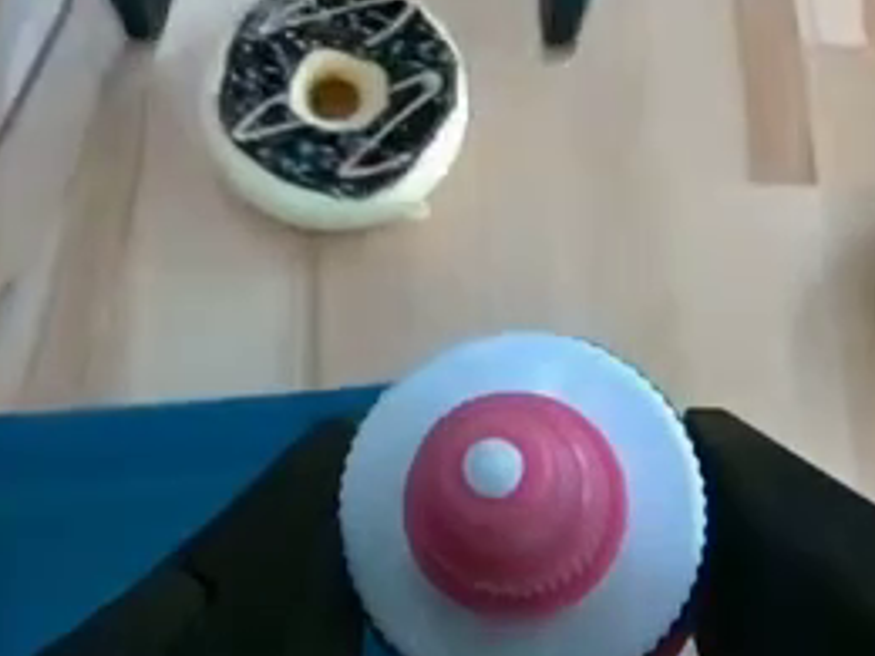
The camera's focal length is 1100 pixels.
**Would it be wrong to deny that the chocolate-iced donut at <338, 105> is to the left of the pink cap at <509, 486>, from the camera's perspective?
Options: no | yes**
yes

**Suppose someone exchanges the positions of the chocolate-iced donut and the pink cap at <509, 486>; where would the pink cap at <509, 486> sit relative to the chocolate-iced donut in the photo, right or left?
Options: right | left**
left

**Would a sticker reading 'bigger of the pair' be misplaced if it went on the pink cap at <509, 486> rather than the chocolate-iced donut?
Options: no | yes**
yes

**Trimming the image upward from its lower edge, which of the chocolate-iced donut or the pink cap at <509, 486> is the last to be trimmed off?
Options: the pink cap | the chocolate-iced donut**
the chocolate-iced donut

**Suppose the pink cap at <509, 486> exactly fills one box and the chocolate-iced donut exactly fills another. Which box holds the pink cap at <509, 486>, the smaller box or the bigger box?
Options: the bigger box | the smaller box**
the smaller box

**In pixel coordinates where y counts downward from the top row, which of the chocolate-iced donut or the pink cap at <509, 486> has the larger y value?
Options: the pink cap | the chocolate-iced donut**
the pink cap

